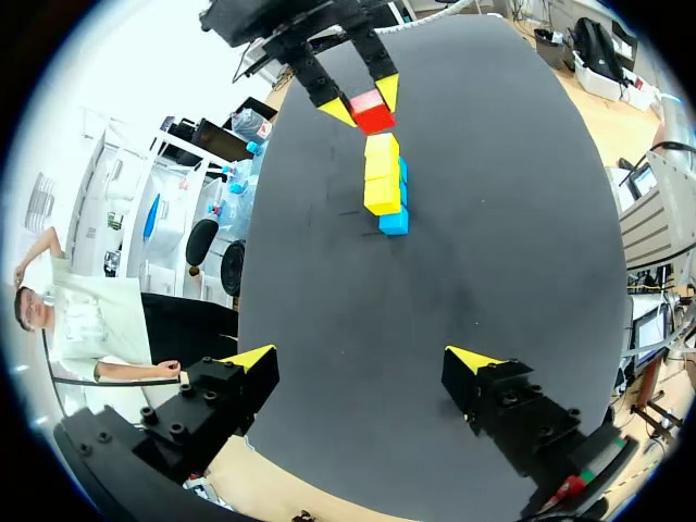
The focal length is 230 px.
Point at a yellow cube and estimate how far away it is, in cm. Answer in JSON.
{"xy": [383, 195], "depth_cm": 22.3}
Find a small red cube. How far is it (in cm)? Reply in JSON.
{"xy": [373, 116], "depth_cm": 16.9}
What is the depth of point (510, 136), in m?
0.240
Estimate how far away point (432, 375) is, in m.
0.253
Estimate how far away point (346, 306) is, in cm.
32.4
